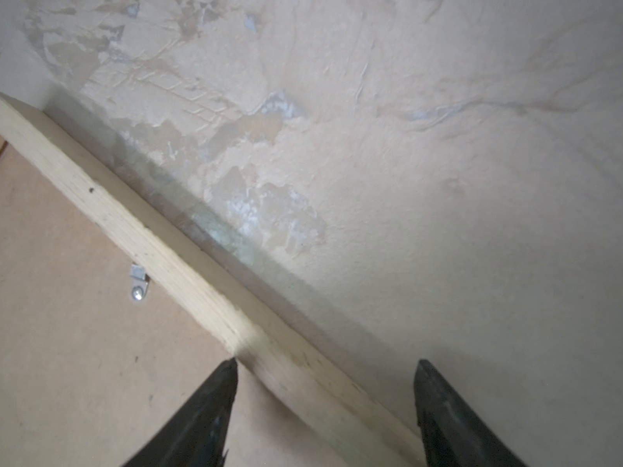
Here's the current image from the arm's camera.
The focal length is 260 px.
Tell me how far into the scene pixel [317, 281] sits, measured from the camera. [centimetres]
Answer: 11.5 centimetres.
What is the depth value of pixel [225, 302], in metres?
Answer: 0.103 metres.
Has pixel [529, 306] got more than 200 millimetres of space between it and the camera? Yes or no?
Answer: No.
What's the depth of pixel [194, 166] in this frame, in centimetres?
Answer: 13.5 centimetres.
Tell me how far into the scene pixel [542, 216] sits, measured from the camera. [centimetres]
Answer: 9.7 centimetres.
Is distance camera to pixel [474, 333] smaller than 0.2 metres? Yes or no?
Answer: Yes.
